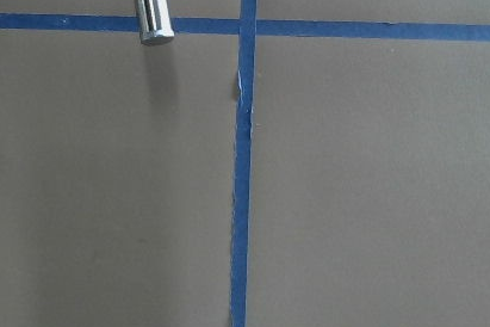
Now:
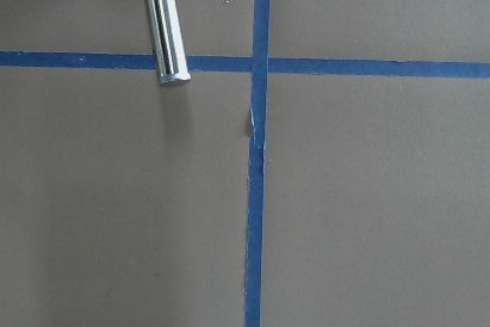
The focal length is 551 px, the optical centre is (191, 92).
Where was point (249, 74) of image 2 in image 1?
[237, 36]
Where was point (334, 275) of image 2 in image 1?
[322, 241]
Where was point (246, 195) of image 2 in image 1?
[232, 160]
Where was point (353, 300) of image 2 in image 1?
[341, 266]
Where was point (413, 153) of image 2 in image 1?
[403, 117]
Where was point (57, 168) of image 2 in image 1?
[40, 133]
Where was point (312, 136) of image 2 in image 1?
[301, 100]
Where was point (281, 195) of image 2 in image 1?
[269, 160]
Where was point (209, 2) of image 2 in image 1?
out of view
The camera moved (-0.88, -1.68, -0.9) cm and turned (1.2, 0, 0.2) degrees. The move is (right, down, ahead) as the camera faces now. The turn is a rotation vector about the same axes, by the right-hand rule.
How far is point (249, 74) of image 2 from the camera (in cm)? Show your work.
In image 1: (237, 36)
Lens distortion: small
Without the rotation = (237, 36) rotated by (-1.2, 0, -0.2) degrees = (237, 47)
Parallax in y = 47 - 74 = -27 px
Pixels from centre = 47 - 92 = -45 px
Depth = (focal length * move down - pixels from centre * move ahead) / parallax = (551 * (-1.68) - (-45) * (-0.9)) / (-27) = (-925.68 - 40.5) / (-27) = -966.18 / (-27) = 35.8 cm
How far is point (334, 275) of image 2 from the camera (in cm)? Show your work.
In image 1: (322, 241)
Lens distortion: small
Without the rotation = (322, 241) rotated by (-1.2, 0, -0.2) degrees = (323, 253)
Parallax in y = 253 - 275 = -22 px
Pixels from centre = 253 - 92 = 161 px
Depth = (focal length * move down - pixels from centre * move ahead) / parallax = (551 * (-1.68) - 161 * (-0.9)) / (-22) = (-925.68 - (-144.9)) / (-22) = -780.78 / (-22) = 35.5 cm
